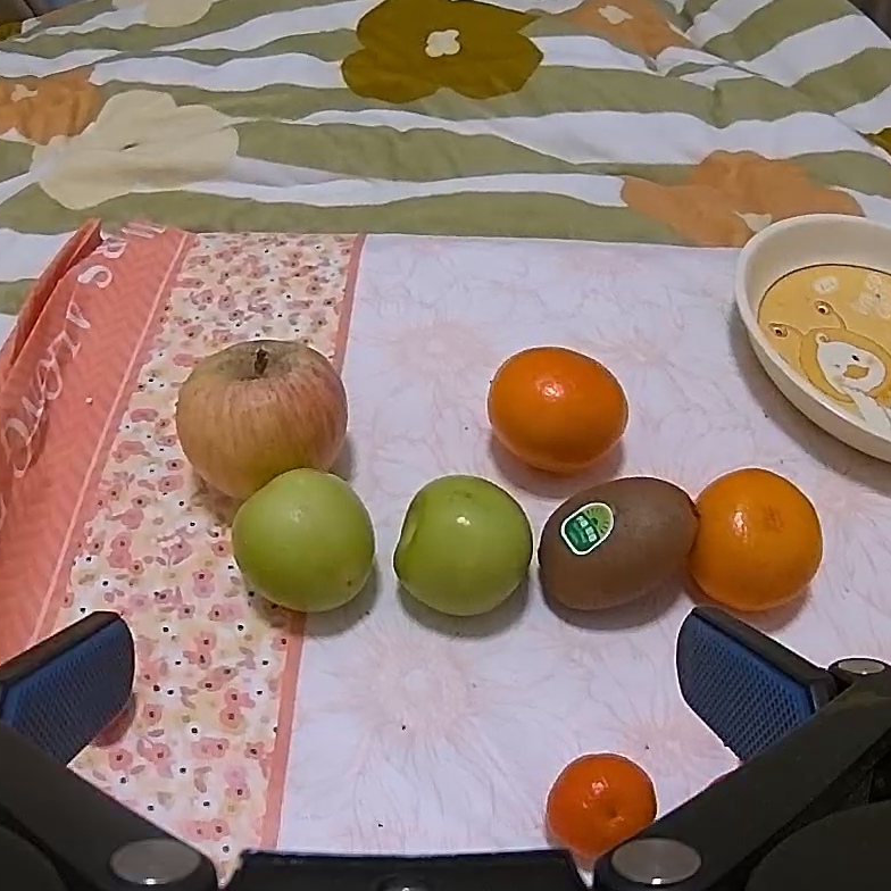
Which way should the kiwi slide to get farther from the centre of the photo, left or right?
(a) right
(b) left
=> a
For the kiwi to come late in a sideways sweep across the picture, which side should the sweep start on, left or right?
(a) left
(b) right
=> a
